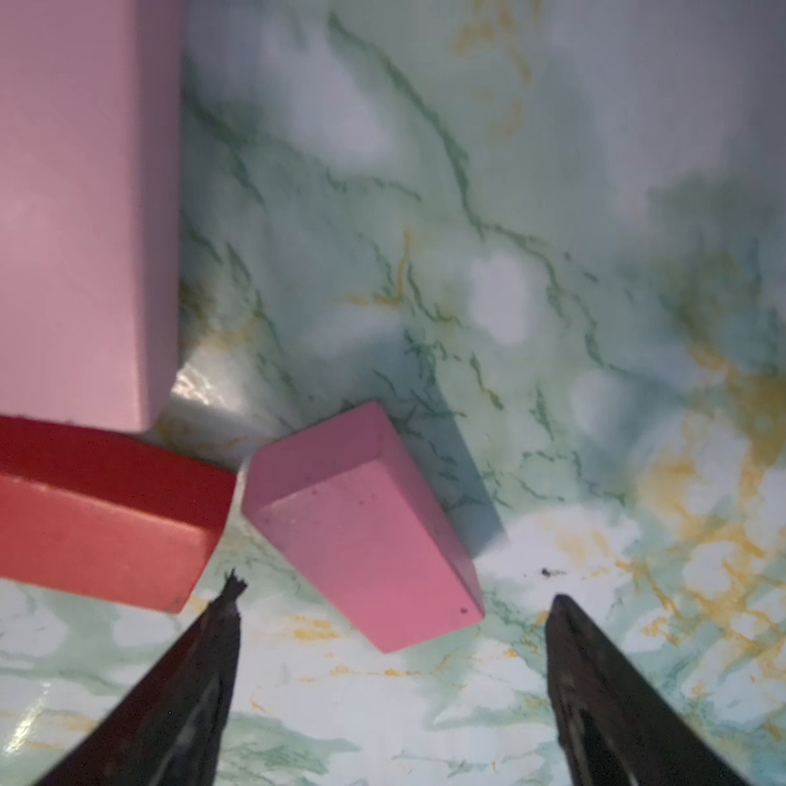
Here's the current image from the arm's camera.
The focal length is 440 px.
> What distance is the small pink block from the camera at in millimeters? A rough figure will do. Return JSON.
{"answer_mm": 82}
> Which way should you move, and how far in each direction, so you point directly at the small pink block in millimeters? A rough figure will do. Return JSON. Positive means right and down.
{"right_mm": -4, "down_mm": -27}
